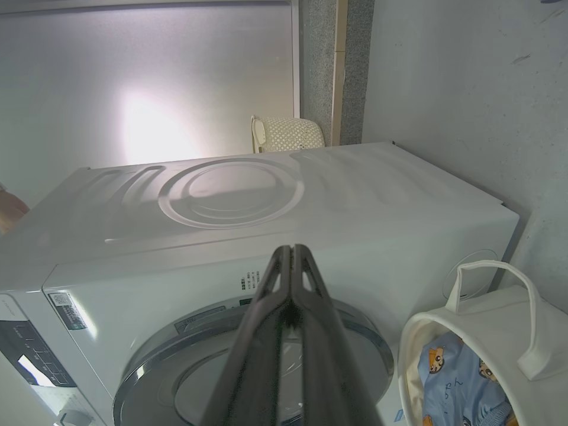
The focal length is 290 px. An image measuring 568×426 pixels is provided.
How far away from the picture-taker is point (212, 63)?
0.916 m

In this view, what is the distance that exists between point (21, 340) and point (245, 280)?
0.892 feet

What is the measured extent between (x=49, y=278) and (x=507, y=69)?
61.8 centimetres

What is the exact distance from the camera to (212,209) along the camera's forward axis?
0.411 metres

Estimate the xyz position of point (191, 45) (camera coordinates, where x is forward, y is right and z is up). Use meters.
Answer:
(0.888, -0.282, 0.516)

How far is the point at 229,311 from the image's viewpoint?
323 mm

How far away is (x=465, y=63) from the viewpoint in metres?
0.443

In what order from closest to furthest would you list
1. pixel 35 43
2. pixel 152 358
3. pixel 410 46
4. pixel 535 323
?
1. pixel 535 323
2. pixel 152 358
3. pixel 410 46
4. pixel 35 43

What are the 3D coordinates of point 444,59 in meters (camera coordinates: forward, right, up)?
(0.486, 0.277, 0.267)

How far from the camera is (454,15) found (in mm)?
450

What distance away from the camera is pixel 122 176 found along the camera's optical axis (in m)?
0.536

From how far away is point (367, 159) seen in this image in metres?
0.547

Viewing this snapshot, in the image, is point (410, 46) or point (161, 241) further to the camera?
point (410, 46)

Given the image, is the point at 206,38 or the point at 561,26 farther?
the point at 206,38

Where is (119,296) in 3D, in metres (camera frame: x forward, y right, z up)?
(0.311, -0.174, -0.088)

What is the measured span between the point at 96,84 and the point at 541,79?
1.070 meters

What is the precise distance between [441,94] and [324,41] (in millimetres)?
384

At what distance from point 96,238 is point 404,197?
1.355 feet

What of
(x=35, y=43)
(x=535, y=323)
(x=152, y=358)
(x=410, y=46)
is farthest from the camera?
(x=35, y=43)

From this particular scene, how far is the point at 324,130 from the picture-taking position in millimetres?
813

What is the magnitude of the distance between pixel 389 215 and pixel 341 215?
0.063 m

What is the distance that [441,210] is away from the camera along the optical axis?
0.377 m
